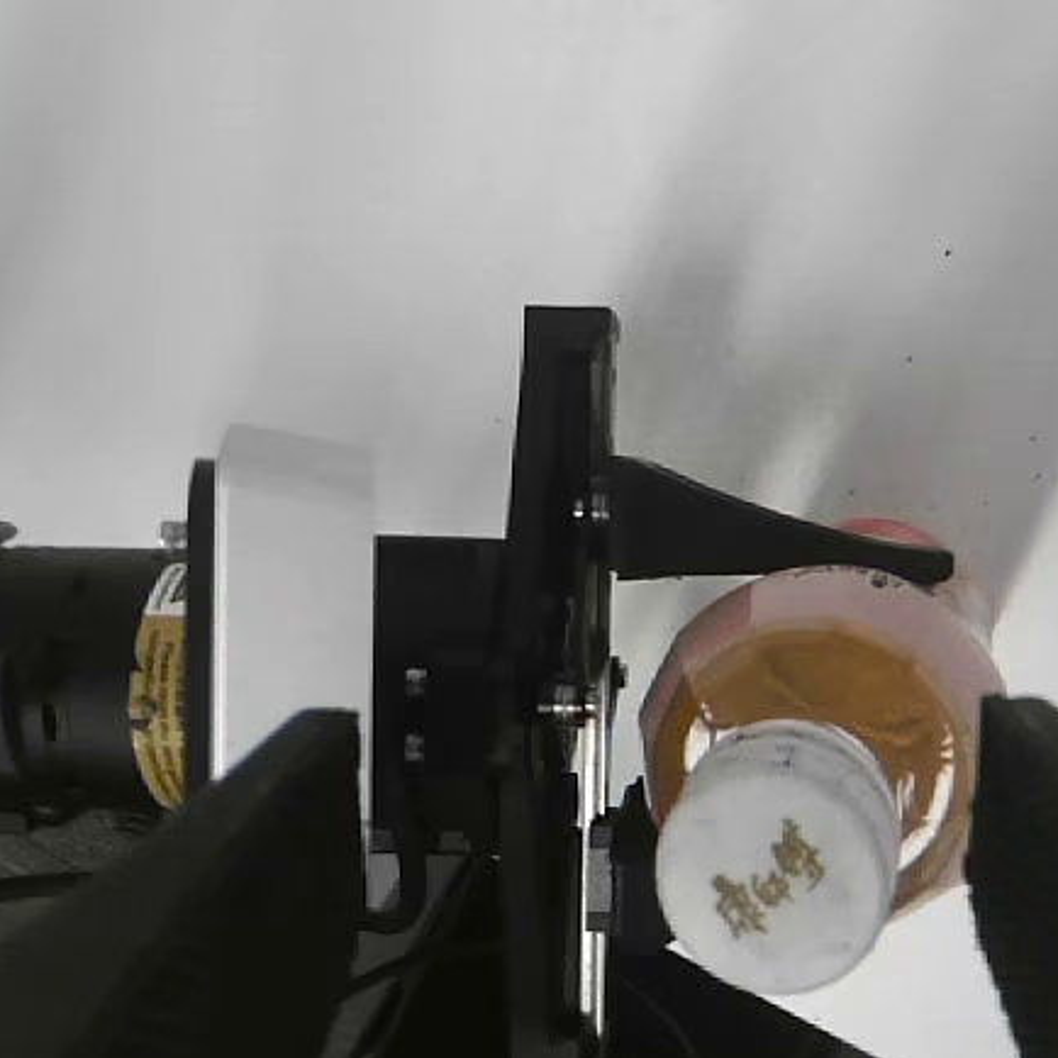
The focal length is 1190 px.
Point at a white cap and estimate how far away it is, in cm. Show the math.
Pixel: (778, 852)
Endpoints: (777, 720), (777, 993)
Size in the image = 993 - 720 = 273 px
Real size ≈ 3.1 cm
Depth = focal length * real size / size in the image = 1190 * 3.1 / 273 = 13.5 cm
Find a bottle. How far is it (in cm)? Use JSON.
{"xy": [837, 830], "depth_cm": 13.6}
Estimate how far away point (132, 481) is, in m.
0.410
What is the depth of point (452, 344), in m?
0.378
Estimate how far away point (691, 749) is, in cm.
17.9
